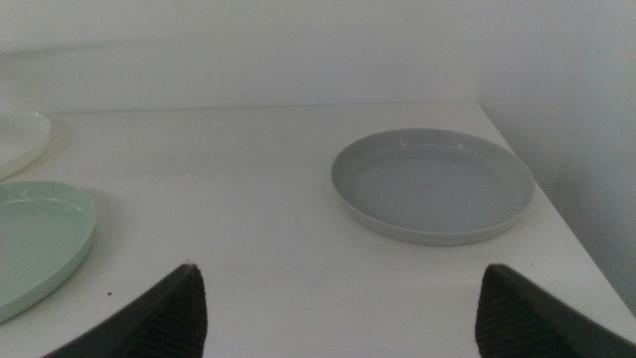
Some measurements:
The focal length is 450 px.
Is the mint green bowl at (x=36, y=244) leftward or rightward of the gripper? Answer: Left.
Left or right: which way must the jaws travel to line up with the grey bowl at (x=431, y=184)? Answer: Right.
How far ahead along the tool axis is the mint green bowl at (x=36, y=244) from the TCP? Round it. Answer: 9 inches.
